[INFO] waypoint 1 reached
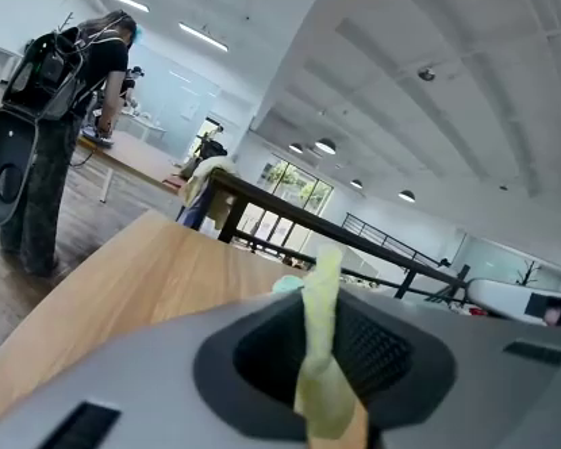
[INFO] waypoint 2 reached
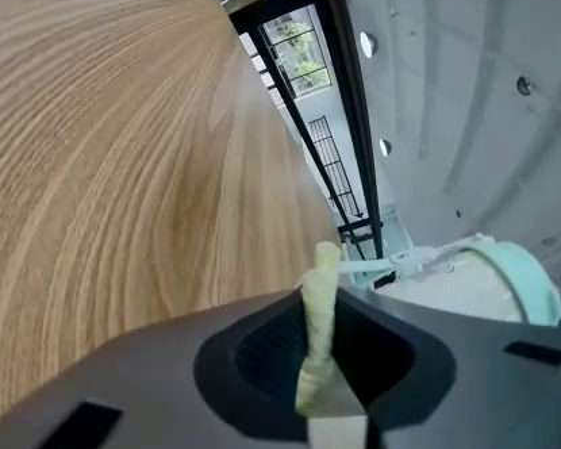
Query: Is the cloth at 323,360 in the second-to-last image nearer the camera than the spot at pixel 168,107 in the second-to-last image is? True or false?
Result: True.
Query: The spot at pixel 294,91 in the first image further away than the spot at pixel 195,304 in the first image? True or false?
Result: True.
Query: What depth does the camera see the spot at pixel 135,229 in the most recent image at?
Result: 9.6 cm.
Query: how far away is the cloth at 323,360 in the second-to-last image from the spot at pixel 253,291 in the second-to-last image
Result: 60.3 cm.
